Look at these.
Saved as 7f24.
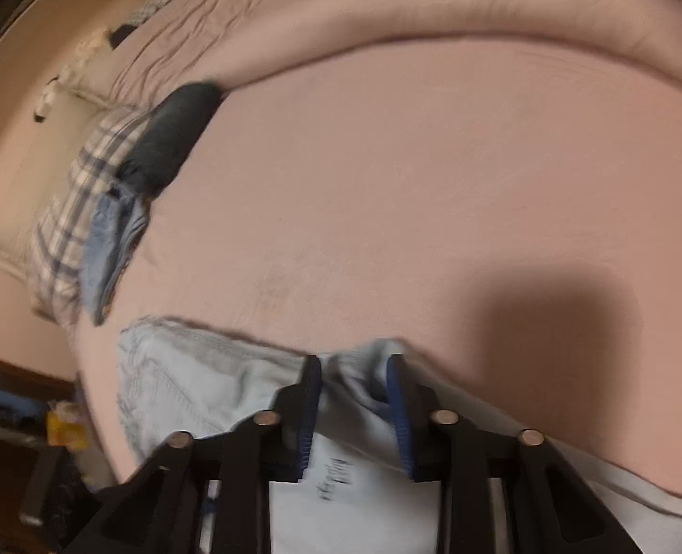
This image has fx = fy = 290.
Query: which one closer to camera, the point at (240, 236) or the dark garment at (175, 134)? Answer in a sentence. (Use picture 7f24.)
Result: That's the point at (240, 236).
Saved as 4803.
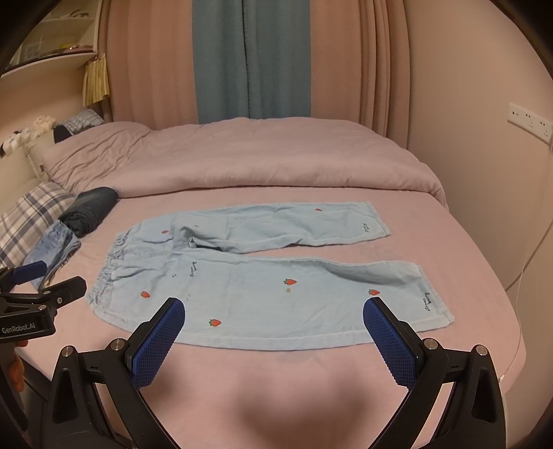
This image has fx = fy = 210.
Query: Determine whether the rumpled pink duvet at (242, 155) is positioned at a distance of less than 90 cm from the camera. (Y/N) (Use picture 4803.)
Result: Y.
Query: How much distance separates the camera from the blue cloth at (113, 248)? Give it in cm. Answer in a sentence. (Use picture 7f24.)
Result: It's about 36.6 cm away.
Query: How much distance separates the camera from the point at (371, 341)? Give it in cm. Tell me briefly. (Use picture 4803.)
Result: Around 26.2 cm.
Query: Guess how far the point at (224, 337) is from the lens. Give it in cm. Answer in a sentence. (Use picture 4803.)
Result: The point at (224, 337) sits about 28.1 cm away.
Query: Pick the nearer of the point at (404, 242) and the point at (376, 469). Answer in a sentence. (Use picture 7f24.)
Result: The closer one is the point at (376, 469).
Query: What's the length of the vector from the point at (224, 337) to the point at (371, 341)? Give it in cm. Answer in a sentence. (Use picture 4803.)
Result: I get 21.5 cm.
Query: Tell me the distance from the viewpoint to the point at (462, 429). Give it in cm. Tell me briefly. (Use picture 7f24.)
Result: Around 6.7 cm.
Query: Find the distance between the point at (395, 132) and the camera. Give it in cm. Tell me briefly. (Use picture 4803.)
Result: Estimated at 121.3 cm.
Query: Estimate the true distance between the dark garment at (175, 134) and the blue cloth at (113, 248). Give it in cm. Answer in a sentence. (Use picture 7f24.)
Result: They're about 20.4 cm apart.
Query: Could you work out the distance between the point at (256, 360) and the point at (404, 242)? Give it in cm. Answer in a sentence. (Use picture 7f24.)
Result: It's about 11.2 cm.
